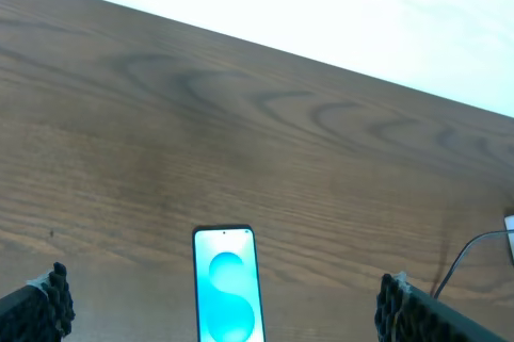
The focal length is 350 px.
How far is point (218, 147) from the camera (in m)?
0.459
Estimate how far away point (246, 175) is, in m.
0.457
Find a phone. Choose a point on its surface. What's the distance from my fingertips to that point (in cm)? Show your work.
Where the fingertips would meet: at (224, 298), depth ≈ 9.5 cm
Phone: at (230, 328), depth ≈ 38.0 cm
Ahead = object depth − fingertip depth = 38.0 − 9.5 = 28.5 cm
Right of the fingertips ≈ 0.4 cm
Down from the fingertips ≈ 13.4 cm
Distance = √(ahead² + right² + down²) = √(28.5² + 0.4² + 13.4²) = 31.5 cm
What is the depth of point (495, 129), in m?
0.638
